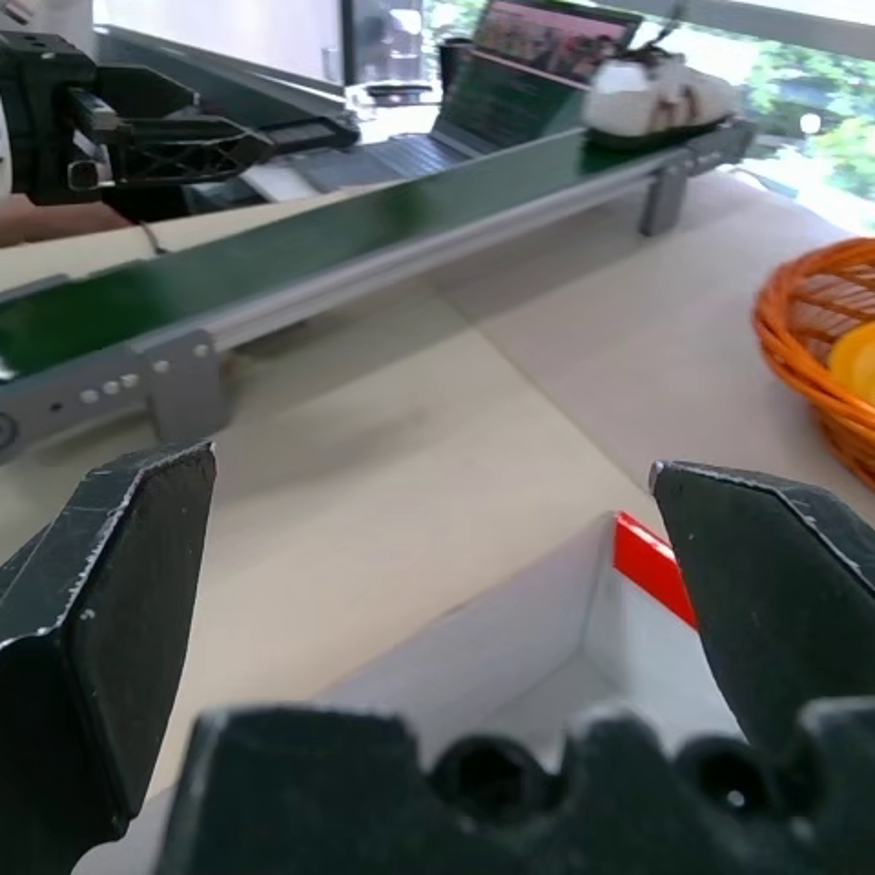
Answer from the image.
Given the shoe at (x=646, y=101) and the white shoebox at (x=589, y=629), the farther one from the lens is the shoe.
The shoe at (x=646, y=101) is roughly 0.076 m across.
